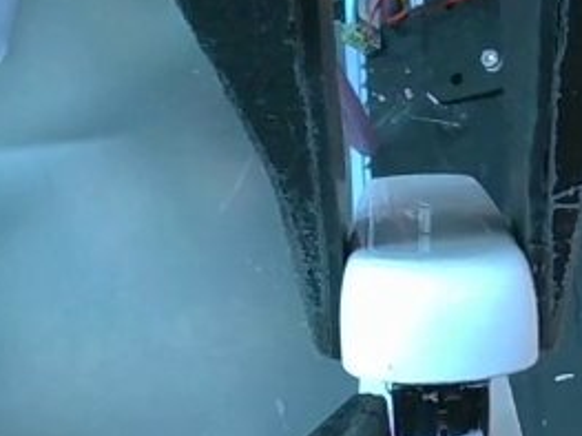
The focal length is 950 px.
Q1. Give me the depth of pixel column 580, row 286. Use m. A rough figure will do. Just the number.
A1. 0.41

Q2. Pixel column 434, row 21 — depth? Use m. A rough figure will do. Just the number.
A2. 0.48

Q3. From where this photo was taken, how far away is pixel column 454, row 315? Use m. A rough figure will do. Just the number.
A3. 0.13

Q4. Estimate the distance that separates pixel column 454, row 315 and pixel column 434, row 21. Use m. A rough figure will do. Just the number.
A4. 0.37

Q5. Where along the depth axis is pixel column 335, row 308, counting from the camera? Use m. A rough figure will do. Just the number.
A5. 0.15

